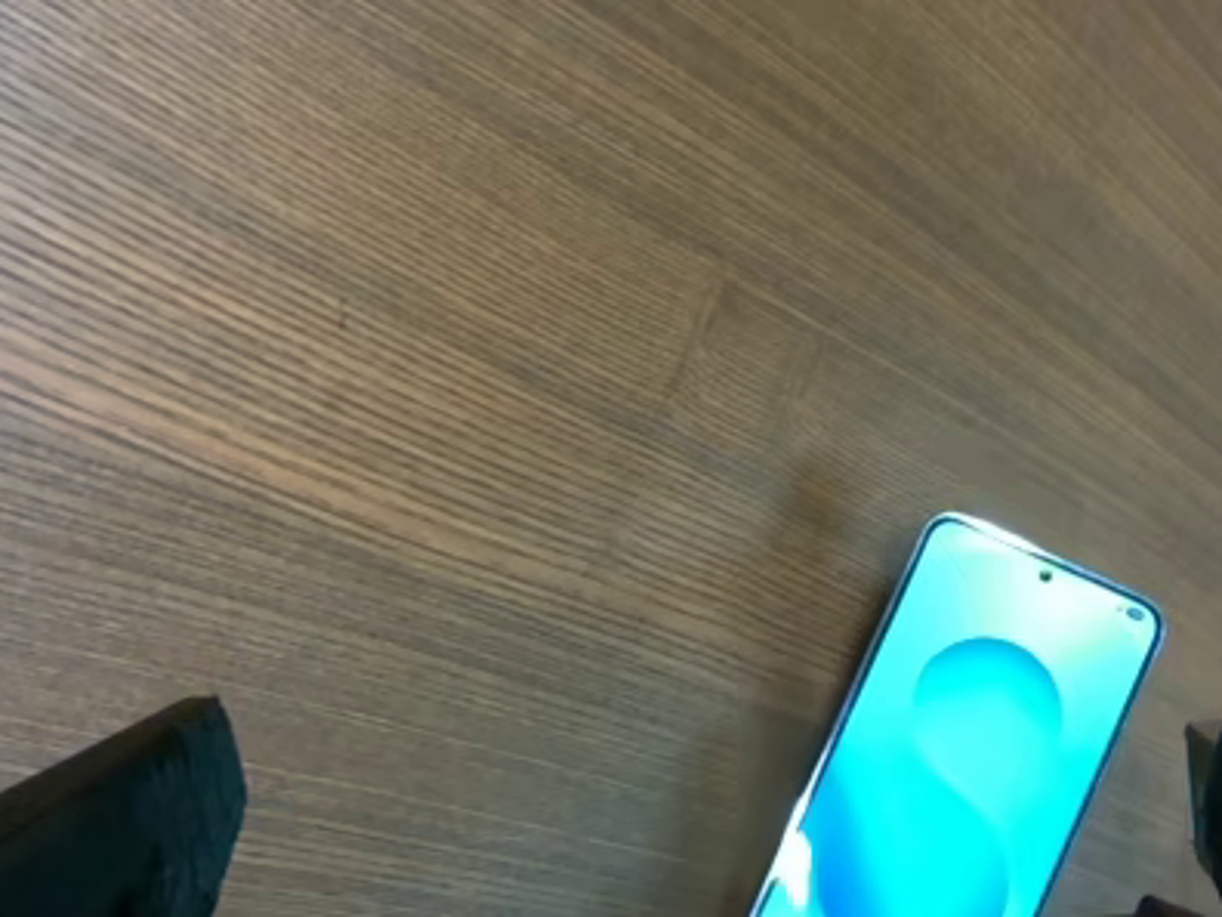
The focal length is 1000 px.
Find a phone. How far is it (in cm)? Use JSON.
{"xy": [1016, 646], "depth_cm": 27.6}
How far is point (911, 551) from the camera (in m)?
0.313
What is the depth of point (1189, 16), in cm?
39.6
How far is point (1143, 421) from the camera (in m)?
0.377
